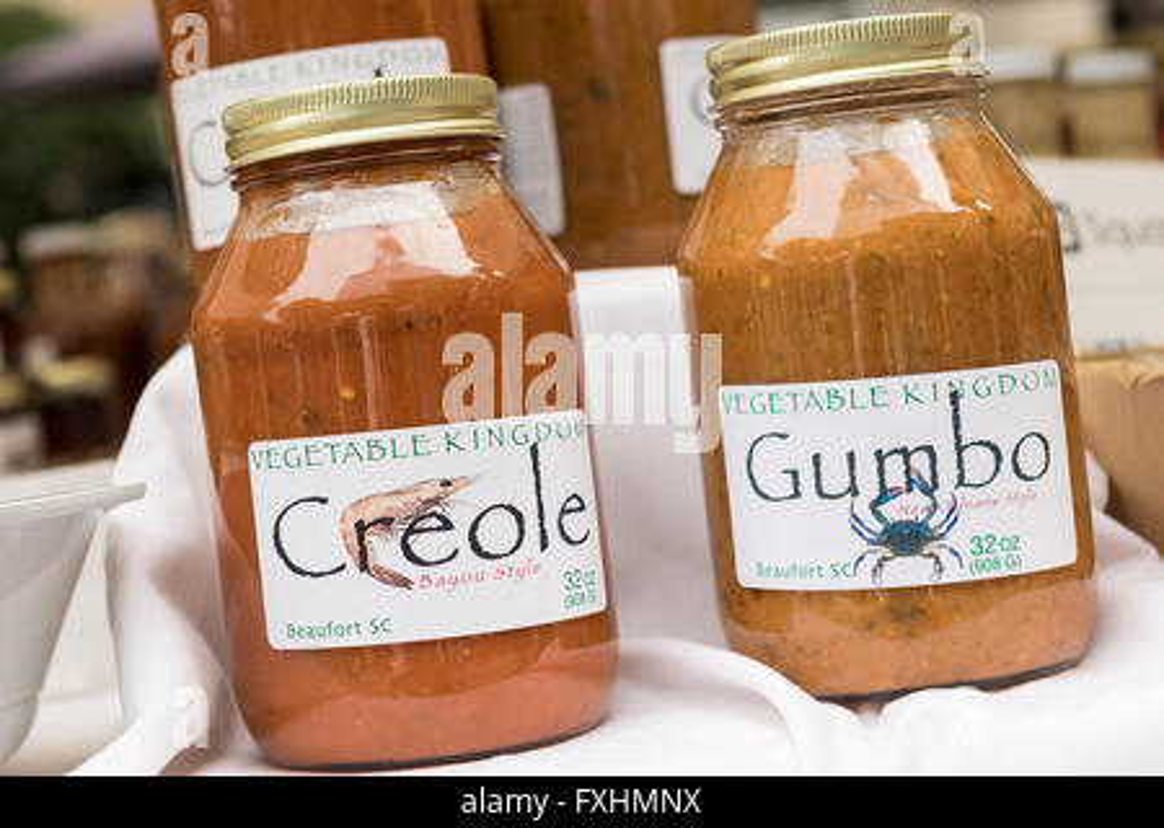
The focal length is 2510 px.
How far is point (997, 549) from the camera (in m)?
0.651
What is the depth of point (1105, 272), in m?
0.865
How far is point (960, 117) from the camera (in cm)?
67.1
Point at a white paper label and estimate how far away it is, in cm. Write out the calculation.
Location: (428, 531)
Edge pixels: (259, 549), (596, 516)
Size in the image = √((596 - 259)² + (549 - 516)²) = 339 px
Actual size ≈ 8.6 cm
Depth = focal length · actual size / size in the image = 2510 · 8.6 / 339 = 63.7 cm
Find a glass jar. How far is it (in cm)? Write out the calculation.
Location: (399, 438)
Edge pixels: (358, 86), (435, 759)
Size in the image = √((435 - 358)² + (759 - 86)²) = 677 px
Actual size ≈ 17.4 cm
Depth = focal length · actual size / size in the image = 2510 · 17.4 / 677 = 64.5 cm
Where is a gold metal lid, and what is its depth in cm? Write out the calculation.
Location: (360, 115)
Edge pixels: (226, 130), (495, 99)
Size in the image = √((495 - 226)² + (130 - 99)²) = 271 px
Actual size ≈ 7.0 cm
Depth = focal length · actual size / size in the image = 2510 · 7.0 / 271 = 64.8 cm
